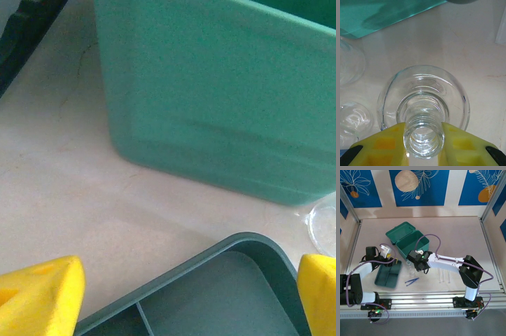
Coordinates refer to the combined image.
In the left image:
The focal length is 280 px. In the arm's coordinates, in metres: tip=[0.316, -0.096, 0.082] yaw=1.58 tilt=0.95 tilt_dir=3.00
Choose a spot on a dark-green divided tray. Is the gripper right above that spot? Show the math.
Dark-green divided tray: at (228, 294)
Going straight down, the gripper lands at: (174, 281)
Offset right in the picture: about 0.035 m
Offset up in the picture: about -0.004 m
Picture right, in the arm's axes = (cos(yaw), sin(yaw)) = (cos(1.58), sin(1.58)) = (-0.009, 1.000)
Picture up, in the arm's axes = (-sin(yaw), cos(yaw)) = (-1.000, -0.009)
Move = offset right * picture right + offset up * picture up = 0.035 * (-0.009, 1.000) + (-0.004) * (-1.000, -0.009) = (0.004, 0.035) m
New position = tip + move = (0.316, -0.096) + (0.004, 0.035) = (0.320, -0.061) m
Length of the move = sqrt(0.004^2 + 0.035^2) = 0.035 m
Lined up (within 0.02 m)? 0.035 >= 0.02, so no
